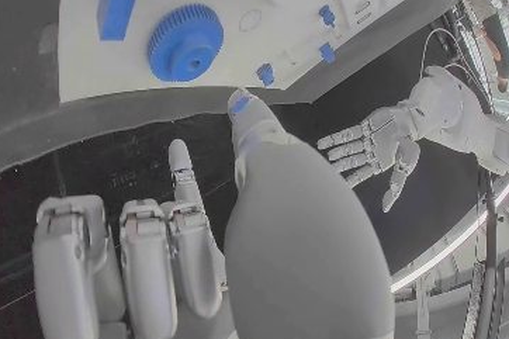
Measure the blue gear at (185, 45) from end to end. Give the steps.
Physical size ≈ 4.7 cm
Edges: (185, 6), (185, 80)
Size in the image = 80 - 6 = 74 px
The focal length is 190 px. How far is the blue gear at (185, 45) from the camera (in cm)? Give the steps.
Depth = focal length · physical size / size in the image = 190 · 4.7 / 74 = 12.1 cm
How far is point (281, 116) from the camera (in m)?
1.015
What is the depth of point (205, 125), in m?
0.806
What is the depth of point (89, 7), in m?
0.068
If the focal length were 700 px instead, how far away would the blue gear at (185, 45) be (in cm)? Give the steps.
Depth = focal length · physical size / size in the image = 700 · 4.7 / 74 = 44.5 cm
